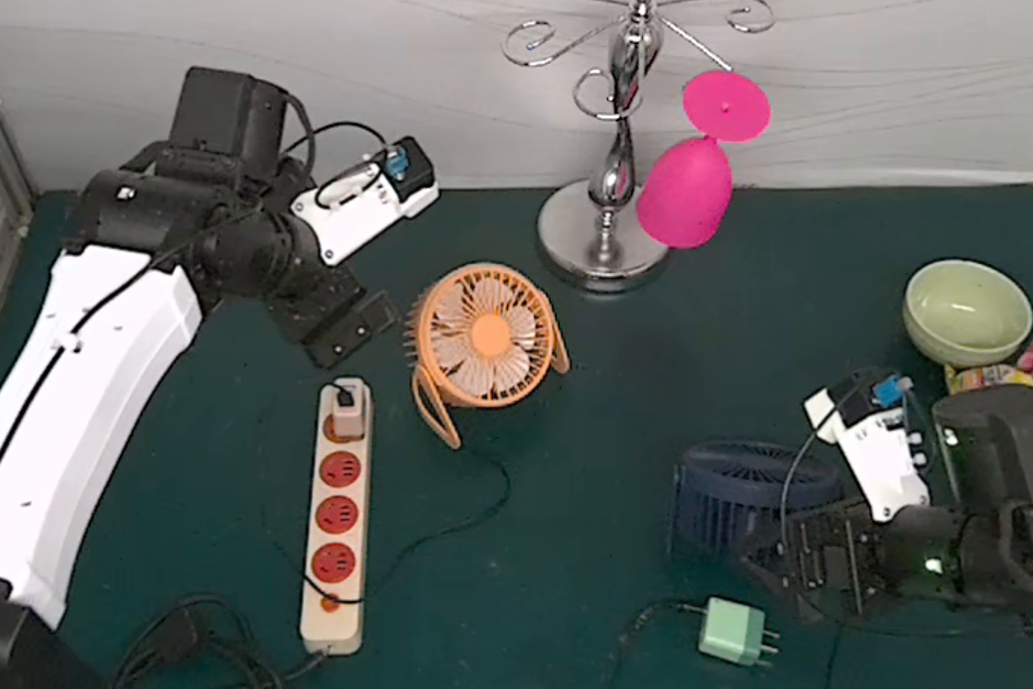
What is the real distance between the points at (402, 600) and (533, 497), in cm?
15.1
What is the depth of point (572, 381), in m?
1.084
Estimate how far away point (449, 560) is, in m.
0.965
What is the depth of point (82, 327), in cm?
52.4
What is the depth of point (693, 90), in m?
0.943
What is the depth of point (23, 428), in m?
0.492
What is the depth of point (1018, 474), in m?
0.592
